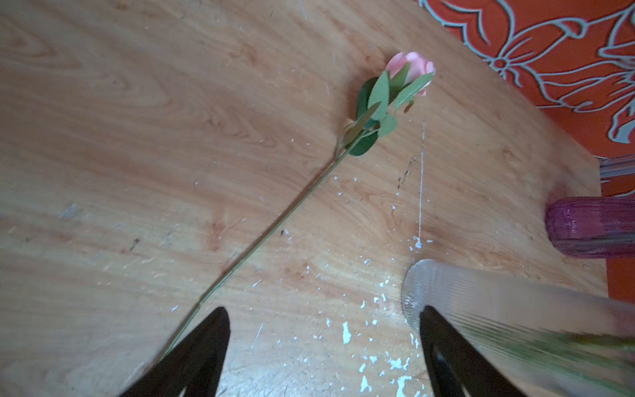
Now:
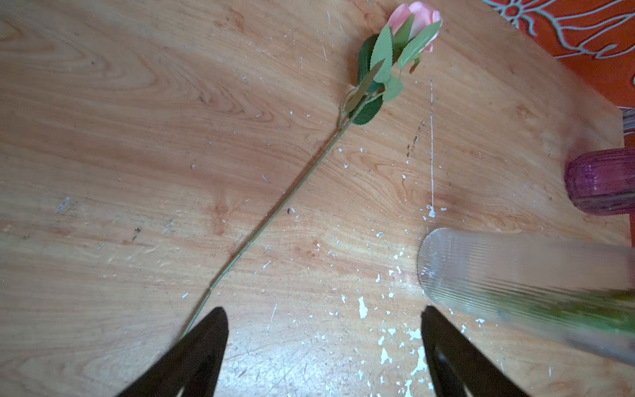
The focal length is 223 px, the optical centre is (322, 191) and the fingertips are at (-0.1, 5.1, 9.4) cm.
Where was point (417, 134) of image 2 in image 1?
[408, 168]
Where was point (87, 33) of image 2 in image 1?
[112, 55]
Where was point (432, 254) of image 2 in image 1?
[416, 284]
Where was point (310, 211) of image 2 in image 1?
[302, 234]
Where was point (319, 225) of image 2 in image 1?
[310, 248]
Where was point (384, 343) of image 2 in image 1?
[365, 371]
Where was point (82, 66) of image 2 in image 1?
[104, 84]
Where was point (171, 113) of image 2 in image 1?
[181, 133]
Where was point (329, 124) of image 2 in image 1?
[327, 152]
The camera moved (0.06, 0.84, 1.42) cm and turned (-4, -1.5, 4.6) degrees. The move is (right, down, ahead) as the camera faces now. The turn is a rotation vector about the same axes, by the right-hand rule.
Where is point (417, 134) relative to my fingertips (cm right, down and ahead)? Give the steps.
In image 1: (408, 168)
Lens distortion: small, but non-square pixels can throw off triangulation
Depth ≈ 29.0 cm
Right of the camera ≈ 12.4 cm
Down from the camera ≈ -6.9 cm
From the fingertips = (right, down, depth) − fingertips = (12.4, -6.9, 29.0) − (-0.1, 5.1, 9.4) = (12.5, -12.0, 19.6) cm
Between the fingers? no
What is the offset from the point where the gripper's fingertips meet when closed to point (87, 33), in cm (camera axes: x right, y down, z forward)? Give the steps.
In image 1: (112, 55)
Lens distortion: small
Corrected for the turn = (112, 55) rotated by (4, 1.5, -4.6) degrees = (103, 54)
Disparity in y = 54 − 33 = 21 px
Pixels from centre = 54 − 191 = -137 px
Depth = (focal length × move down − pixels from centre × move ahead) / disparity = (223 × 0.84 − (-137) × 1.42) / 21 = (187.32 − (-194.54)) / 21 = 381.86 / 21 = 18.2 cm
Right of the camera ≈ -19.4 cm
Down from the camera ≈ -12.0 cm
From the fingertips = (right, down, depth) − fingertips = (-19.4, -12.0, 18.2) − (-0.1, 5.1, 9.4) = (-19.3, -17.1, 8.8) cm
Between the fingers? no
